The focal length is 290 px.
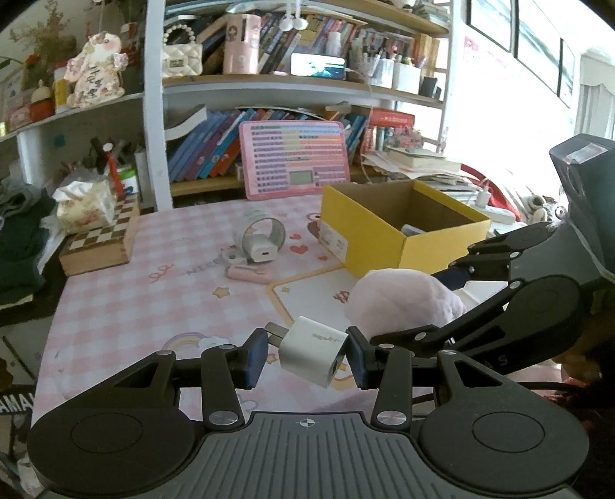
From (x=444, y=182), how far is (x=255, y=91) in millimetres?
663

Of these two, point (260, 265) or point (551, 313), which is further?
point (260, 265)

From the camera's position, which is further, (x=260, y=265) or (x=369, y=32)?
(x=369, y=32)

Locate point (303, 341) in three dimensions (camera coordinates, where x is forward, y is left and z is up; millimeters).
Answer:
(131, 2, -36)

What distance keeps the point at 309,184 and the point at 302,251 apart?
32.5cm

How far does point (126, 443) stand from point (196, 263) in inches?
18.13

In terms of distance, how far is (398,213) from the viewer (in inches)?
24.33

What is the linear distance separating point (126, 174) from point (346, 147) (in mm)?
637

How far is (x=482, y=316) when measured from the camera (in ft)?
0.42

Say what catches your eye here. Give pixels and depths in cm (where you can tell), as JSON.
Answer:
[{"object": "bookshelf", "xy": [211, 187], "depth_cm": 71.3}, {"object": "chessboard box", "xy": [102, 240], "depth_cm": 42.9}, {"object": "pink keyboard toy", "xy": [294, 159], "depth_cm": 75.2}, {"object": "white charger plug", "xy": [313, 351], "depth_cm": 12.7}, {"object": "yellow cardboard box", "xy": [400, 246], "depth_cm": 35.7}, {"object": "tape roll", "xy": [265, 230]}]

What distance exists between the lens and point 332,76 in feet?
2.21

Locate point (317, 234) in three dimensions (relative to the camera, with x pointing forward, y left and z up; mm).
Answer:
(591, -17, 63)

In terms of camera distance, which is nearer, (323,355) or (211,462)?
(211,462)

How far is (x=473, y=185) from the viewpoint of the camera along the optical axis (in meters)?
0.81

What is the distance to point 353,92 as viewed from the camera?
0.79 m

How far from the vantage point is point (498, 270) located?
0.557ft

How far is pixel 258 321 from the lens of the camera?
1.222ft

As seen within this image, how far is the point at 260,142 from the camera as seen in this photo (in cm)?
70.5
